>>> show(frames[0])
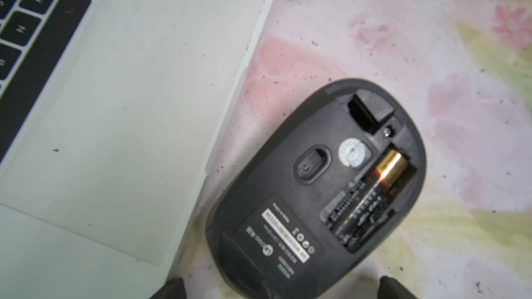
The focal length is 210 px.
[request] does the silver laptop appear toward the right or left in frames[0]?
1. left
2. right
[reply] 1
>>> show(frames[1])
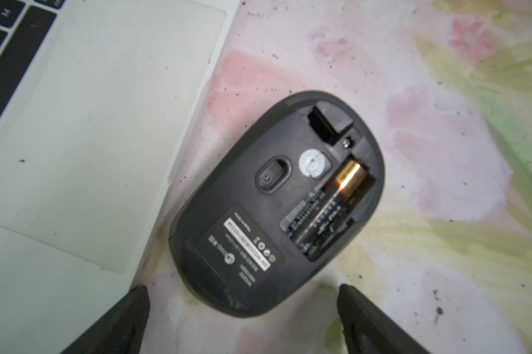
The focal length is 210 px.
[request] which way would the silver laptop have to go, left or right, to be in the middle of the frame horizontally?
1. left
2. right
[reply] 2
